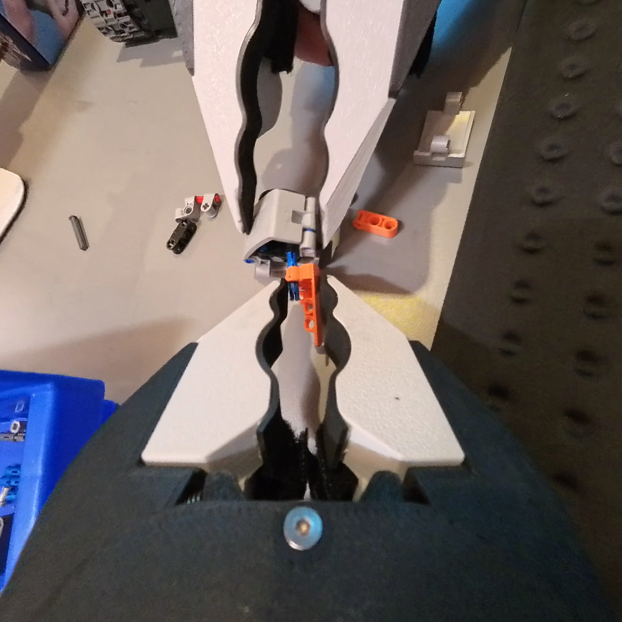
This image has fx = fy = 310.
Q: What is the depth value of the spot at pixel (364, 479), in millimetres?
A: 73 mm.
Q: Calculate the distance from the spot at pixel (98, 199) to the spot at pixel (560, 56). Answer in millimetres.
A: 294 mm.
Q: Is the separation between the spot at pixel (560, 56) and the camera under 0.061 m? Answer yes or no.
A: No.
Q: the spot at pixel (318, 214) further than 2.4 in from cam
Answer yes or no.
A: Yes.
